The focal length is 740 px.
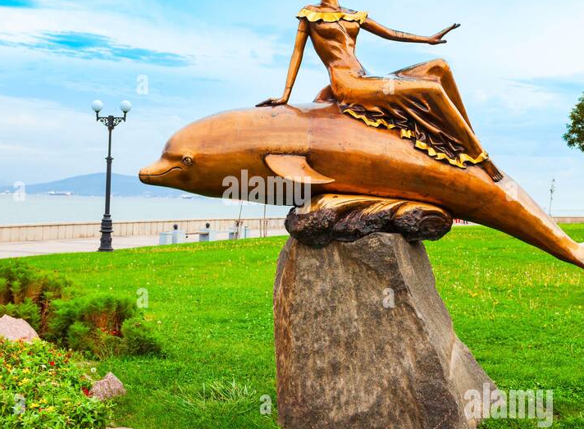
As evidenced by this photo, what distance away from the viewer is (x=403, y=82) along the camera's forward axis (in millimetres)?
6825

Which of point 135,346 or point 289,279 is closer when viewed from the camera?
point 289,279

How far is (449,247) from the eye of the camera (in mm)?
22679

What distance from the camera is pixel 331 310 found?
22.1 feet

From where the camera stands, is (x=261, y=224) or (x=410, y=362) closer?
(x=410, y=362)

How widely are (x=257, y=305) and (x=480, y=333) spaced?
4.37 metres

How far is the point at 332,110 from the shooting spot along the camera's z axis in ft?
22.5

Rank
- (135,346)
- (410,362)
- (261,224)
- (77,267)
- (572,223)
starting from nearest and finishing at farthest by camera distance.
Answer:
(410,362), (135,346), (77,267), (261,224), (572,223)

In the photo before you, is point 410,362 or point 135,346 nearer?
point 410,362

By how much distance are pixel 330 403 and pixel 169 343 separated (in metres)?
4.82

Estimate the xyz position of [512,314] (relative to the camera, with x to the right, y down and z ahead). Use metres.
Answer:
(3.92, 1.79, 13.28)

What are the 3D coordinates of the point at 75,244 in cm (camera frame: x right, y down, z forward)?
(-845, 119, 2855)

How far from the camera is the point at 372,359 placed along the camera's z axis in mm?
6658

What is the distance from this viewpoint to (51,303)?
11.0 m

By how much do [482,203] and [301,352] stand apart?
86.7 inches

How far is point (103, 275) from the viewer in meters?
18.4

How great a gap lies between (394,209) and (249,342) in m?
5.07

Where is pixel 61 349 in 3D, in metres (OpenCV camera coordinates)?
(-3.11, 1.82, 9.83)

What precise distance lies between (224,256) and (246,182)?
15.0m

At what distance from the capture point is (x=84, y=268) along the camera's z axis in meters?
19.5

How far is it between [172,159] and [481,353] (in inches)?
233

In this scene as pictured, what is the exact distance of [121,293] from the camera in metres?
15.5

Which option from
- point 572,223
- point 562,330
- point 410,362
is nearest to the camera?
point 410,362
